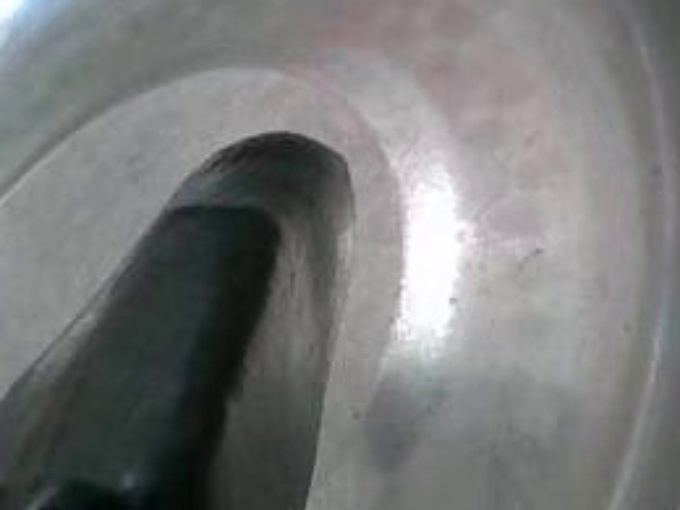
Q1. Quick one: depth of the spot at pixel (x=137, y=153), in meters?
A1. approximately 0.175 meters

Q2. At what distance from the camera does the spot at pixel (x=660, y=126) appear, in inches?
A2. approximately 4.3 inches

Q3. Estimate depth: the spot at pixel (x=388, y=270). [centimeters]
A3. approximately 13.2 centimeters

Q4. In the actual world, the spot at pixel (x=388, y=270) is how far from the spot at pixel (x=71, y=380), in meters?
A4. approximately 0.068 meters

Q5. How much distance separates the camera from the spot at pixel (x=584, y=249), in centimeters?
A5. approximately 11.5 centimeters

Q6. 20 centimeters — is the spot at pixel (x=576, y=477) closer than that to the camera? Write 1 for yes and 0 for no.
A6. 1

